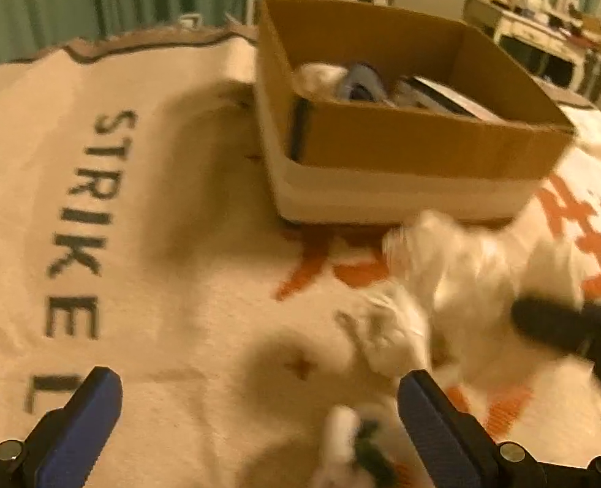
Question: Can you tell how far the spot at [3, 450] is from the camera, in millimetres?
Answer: approximately 57 millimetres

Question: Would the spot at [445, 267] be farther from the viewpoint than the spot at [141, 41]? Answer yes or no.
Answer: no

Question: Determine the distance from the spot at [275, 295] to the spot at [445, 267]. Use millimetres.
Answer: approximately 113 millimetres

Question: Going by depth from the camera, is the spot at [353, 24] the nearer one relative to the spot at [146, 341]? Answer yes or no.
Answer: no

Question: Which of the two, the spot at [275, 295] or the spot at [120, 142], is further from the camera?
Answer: the spot at [120, 142]

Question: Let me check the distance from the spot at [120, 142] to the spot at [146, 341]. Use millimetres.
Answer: approximately 192 millimetres

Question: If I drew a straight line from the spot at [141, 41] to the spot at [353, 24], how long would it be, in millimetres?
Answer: approximately 287 millimetres

